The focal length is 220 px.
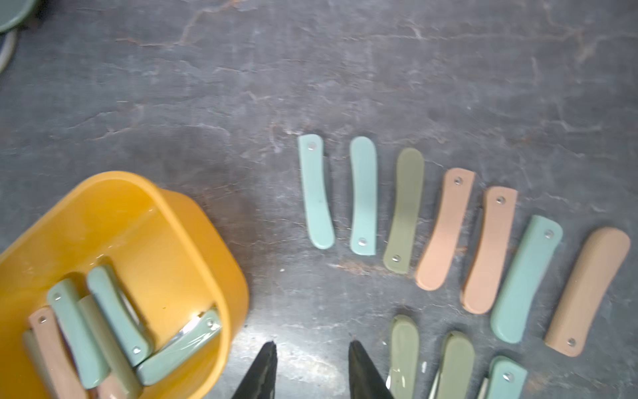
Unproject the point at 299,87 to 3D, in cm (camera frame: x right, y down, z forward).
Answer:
(-1.3, -10.3, 22.3)

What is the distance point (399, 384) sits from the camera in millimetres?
191

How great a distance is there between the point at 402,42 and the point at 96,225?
1.069 ft

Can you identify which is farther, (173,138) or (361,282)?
(173,138)

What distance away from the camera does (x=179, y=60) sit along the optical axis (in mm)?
242

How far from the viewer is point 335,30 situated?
8.86 inches

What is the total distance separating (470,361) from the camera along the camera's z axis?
182 mm

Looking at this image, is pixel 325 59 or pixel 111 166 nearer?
pixel 325 59

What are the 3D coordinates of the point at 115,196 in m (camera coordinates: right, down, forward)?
(-0.163, -0.002, 0.185)

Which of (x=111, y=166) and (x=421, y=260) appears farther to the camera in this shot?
(x=111, y=166)

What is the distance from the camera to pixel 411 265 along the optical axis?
0.654ft

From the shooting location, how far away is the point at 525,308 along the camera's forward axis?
0.591ft

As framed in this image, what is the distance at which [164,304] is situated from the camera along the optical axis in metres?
0.223

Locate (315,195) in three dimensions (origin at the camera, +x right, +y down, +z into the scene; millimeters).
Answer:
(2, -3, 203)

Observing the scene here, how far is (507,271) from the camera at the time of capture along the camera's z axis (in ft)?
0.623

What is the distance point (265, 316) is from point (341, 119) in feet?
0.620

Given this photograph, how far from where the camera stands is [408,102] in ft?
0.686

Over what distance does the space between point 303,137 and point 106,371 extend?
274mm

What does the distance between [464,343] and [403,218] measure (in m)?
0.106

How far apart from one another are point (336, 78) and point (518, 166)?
17.8 cm

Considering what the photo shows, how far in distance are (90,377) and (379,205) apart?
11.99 inches

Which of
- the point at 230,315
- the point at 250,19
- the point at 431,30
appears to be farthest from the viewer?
the point at 250,19

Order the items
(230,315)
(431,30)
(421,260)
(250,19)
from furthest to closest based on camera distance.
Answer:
(250,19) → (431,30) → (421,260) → (230,315)
